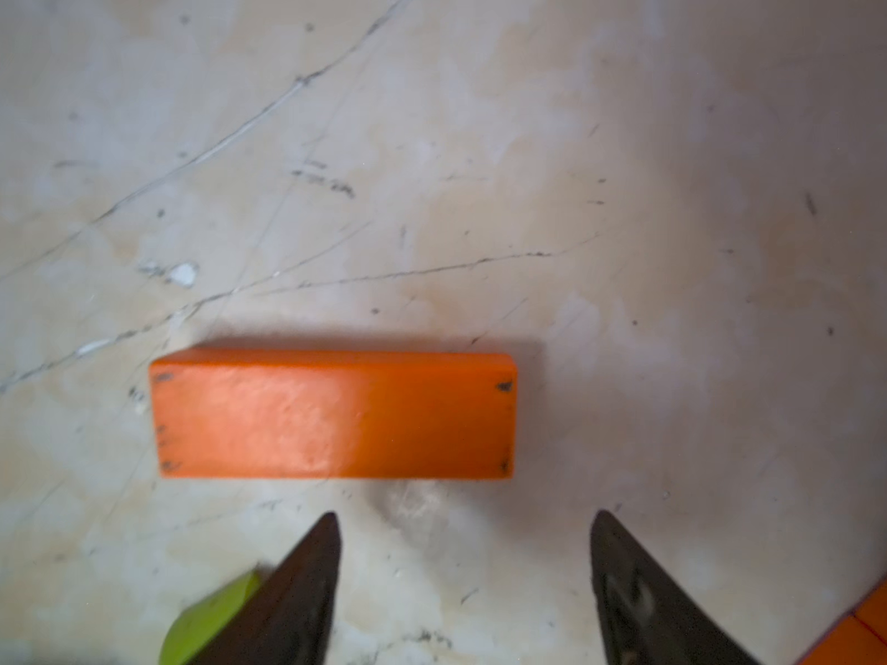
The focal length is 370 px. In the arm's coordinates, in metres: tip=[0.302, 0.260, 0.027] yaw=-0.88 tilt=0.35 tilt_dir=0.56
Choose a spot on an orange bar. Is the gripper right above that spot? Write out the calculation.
Orange bar: at (256, 414)
Where the gripper would land: (458, 502)
Error right in the image ≈ -0.051 m
Error up in the image ≈ 0.031 m
Image right, in the arm's axes = (cos(yaw), sin(yaw)) = (cos(-0.88), sin(-0.88)) = (0.637, -0.771)
Image up, in the arm's axes = (-sin(yaw), cos(yaw)) = (0.771, 0.637)
Move = error right * image right + error up * image up = -0.051 * (0.637, -0.771) + 0.031 * (0.771, 0.637) = (-0.009, 0.059) m
Target = tip + move = (0.302, 0.260) + (-0.009, 0.059) = (0.293, 0.319) m
Distance to move = sqrt((-0.009)^2 + 0.059^2) = 0.060 m
Lined up (within 0.02 m)? 0.060 >= 0.02, so no
